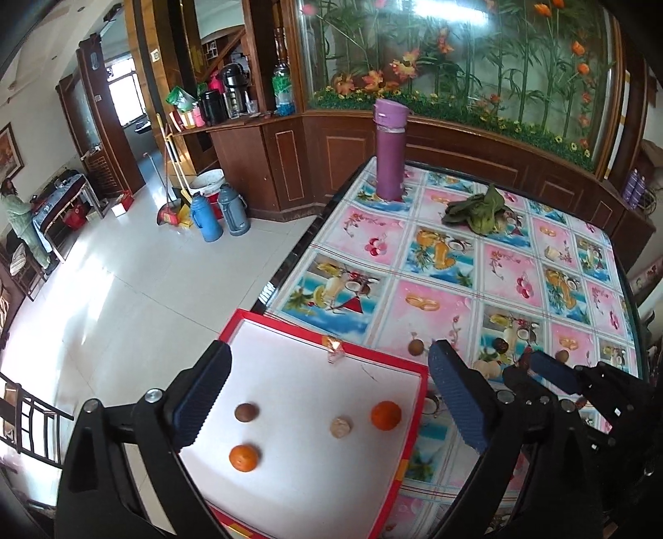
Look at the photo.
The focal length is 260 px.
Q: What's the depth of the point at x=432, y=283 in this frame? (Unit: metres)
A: About 0.388 metres
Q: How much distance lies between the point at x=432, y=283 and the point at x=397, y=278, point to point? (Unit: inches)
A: About 2.3 inches
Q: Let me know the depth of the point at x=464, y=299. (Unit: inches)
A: About 14.2 inches
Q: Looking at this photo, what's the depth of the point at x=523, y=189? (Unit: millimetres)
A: About 1049 millimetres
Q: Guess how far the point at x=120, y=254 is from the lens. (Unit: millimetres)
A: About 1721 millimetres
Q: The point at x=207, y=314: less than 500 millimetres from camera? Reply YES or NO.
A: NO
